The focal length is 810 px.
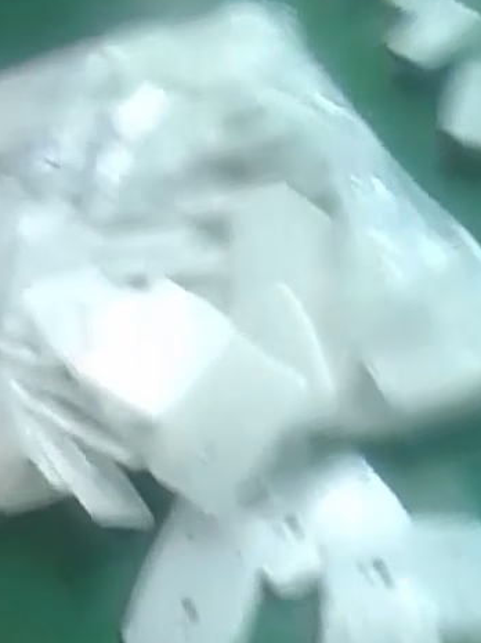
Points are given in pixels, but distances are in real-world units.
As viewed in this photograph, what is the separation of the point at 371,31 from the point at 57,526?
0.540 meters

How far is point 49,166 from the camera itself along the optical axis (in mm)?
412

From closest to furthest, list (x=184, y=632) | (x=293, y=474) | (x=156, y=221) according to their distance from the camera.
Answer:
(x=184, y=632)
(x=293, y=474)
(x=156, y=221)

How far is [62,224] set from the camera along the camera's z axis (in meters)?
0.399

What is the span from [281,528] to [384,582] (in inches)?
1.79

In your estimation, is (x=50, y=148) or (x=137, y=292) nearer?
(x=137, y=292)

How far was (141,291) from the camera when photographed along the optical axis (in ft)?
1.244

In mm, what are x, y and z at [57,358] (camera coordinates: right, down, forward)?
(-81, 16, 351)

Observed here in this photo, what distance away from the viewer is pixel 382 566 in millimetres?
330

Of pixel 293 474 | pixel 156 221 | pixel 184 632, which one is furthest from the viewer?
pixel 156 221

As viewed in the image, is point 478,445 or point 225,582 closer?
point 225,582

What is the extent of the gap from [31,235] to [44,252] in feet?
0.041

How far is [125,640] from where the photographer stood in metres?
0.313

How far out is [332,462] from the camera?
0.353 m

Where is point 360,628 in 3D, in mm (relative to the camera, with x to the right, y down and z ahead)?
(45, 117, 316)

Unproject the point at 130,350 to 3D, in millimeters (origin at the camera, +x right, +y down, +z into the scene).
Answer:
(-49, 13, 359)

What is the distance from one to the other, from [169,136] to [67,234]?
0.080 meters

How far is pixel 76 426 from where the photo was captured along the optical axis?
1.117 feet

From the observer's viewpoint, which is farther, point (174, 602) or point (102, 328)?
point (102, 328)

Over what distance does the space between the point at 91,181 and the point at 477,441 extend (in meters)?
0.222

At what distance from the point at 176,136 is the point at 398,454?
20.1 centimetres

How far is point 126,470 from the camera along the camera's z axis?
1.123ft

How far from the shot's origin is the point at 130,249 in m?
0.402
